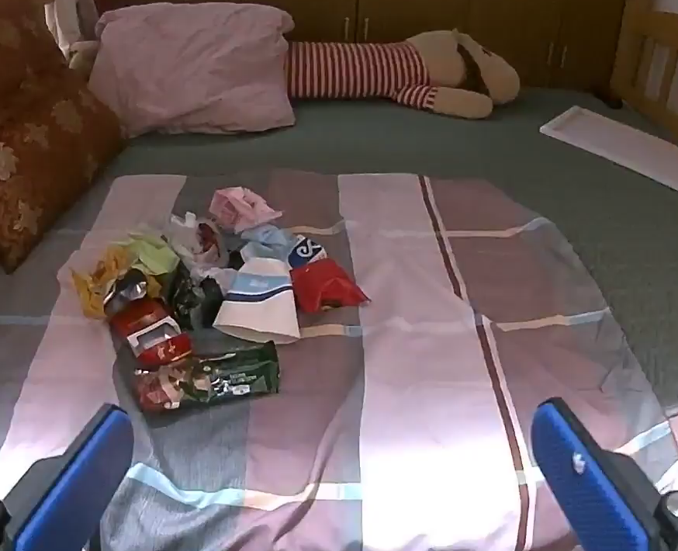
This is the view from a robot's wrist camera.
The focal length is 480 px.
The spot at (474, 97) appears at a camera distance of 117.9 cm.
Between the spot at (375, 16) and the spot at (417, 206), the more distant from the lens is the spot at (375, 16).
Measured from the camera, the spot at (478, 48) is 123.6 cm away.
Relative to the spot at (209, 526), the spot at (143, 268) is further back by 21.2 cm.
